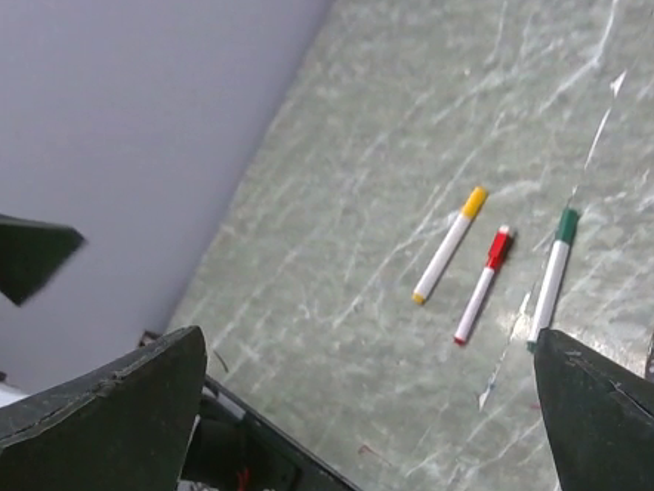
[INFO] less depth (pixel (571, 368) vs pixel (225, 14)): pixel (571, 368)
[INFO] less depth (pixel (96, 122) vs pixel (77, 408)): pixel (77, 408)
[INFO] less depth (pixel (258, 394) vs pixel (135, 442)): pixel (135, 442)
